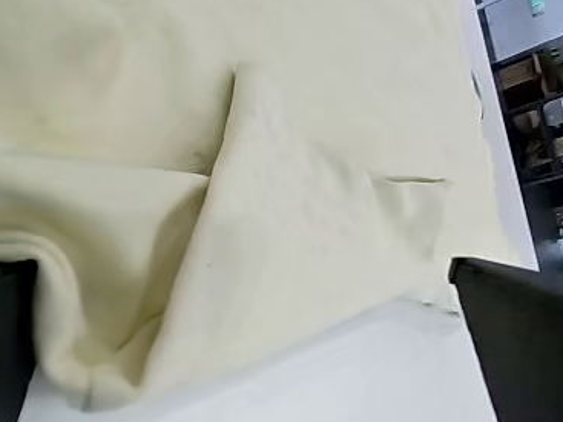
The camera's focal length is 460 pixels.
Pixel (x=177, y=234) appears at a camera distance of 9.7 cm.
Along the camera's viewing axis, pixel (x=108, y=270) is 8.6 cm out.
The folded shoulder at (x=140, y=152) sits 10.5 cm from the camera.
